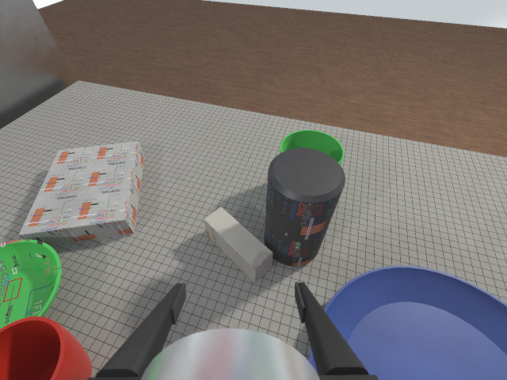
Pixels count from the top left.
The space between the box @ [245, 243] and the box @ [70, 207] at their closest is 9.0 cm.
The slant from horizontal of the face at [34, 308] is 0 deg.
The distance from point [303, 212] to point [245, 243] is 8.6 cm.
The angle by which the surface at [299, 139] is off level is 90 deg.
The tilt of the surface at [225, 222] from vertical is 90 deg.
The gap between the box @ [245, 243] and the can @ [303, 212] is 0.7 cm.
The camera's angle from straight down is 41 deg.
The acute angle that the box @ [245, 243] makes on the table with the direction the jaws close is 46 deg.
